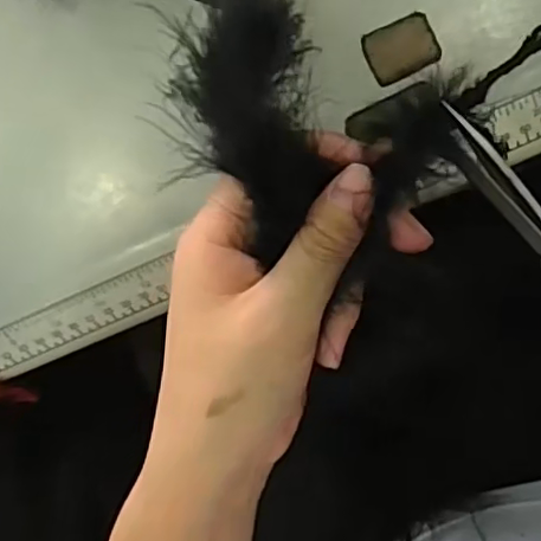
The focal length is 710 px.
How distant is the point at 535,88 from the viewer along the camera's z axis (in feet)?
0.974

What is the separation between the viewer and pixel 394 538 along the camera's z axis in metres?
0.434

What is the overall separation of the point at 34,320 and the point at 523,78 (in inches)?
10.32

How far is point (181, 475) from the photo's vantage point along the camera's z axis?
25.5 cm

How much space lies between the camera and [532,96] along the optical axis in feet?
0.982

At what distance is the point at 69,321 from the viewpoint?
371 millimetres

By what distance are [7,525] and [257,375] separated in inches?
19.95

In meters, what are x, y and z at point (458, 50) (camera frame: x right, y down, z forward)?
(0.084, -0.098, 0.302)

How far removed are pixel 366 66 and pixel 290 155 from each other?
95mm

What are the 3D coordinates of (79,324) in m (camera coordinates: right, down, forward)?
(-0.094, 0.026, 0.375)

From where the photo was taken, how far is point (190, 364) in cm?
24.6

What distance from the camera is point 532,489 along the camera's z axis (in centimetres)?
39.4

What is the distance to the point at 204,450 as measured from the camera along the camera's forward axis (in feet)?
0.808

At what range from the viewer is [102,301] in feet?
1.205

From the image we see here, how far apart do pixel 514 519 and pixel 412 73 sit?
0.804ft

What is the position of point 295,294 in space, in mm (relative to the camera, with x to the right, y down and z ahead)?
(9, 7, 236)
